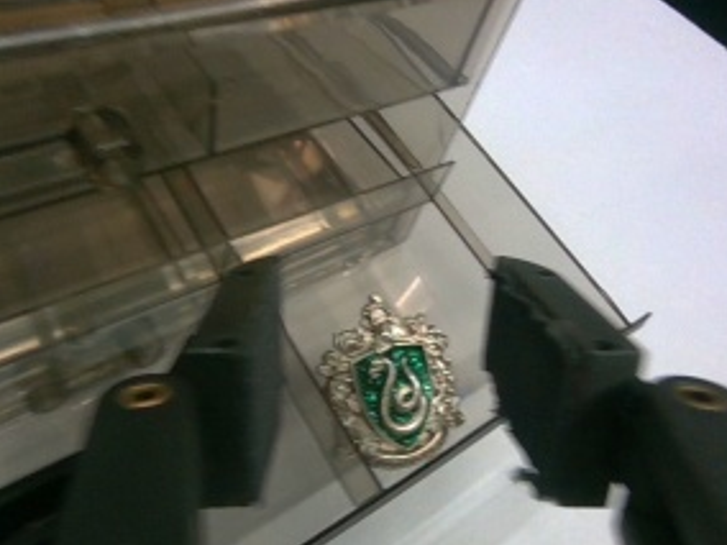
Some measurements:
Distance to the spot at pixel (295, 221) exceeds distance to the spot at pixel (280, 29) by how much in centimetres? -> ~5 cm.
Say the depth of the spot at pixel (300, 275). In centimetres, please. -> ~19 cm.
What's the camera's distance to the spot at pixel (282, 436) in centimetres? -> ~16 cm.
